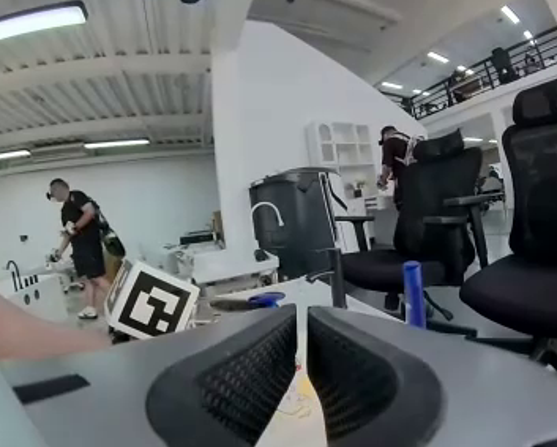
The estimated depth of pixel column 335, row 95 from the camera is 340.8 cm.
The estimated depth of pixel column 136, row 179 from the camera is 474.9 cm.
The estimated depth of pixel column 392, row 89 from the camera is 709.4 cm.
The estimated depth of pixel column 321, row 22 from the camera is 539.9 cm.
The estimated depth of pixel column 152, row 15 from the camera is 155.4 cm.
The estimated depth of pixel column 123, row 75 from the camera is 219.3 cm.
